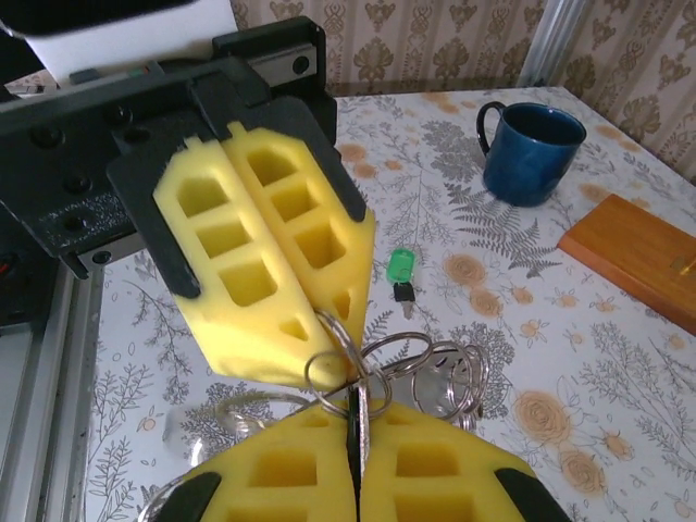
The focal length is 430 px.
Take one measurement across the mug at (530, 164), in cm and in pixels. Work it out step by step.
Actual size ≈ 11.8 cm
Edge pixels: (529, 207), (532, 103)
Apparent size = sqrt((532 - 529)^2 + (207 - 103)^2) = 104 px
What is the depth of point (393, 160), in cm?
52.6
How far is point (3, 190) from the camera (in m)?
0.10
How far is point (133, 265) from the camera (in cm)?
37.5
